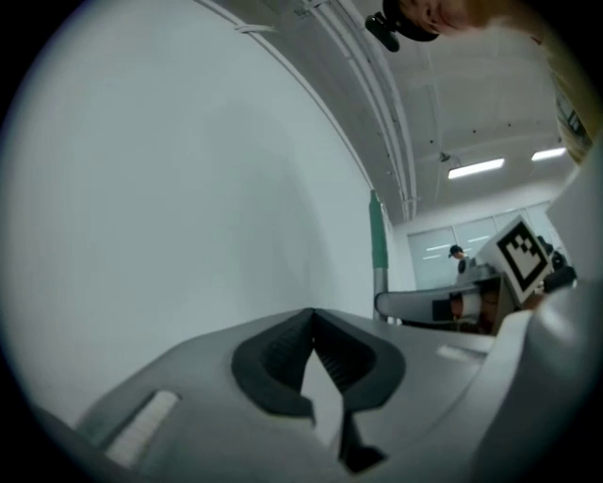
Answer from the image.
Point 235,203 lies at roughly 18.7 cm from the camera.
Given point 180,221 and point 268,211, the farther one from the lens is point 268,211.
From the lens, point 271,210 is about 24.2 cm away.
The distance from point 274,176 to point 271,210 is 7.6 cm.
Of the pair point 261,270 and point 405,239, the one farther out is point 405,239.
The camera is separated from point 274,176 by 26.2 cm.
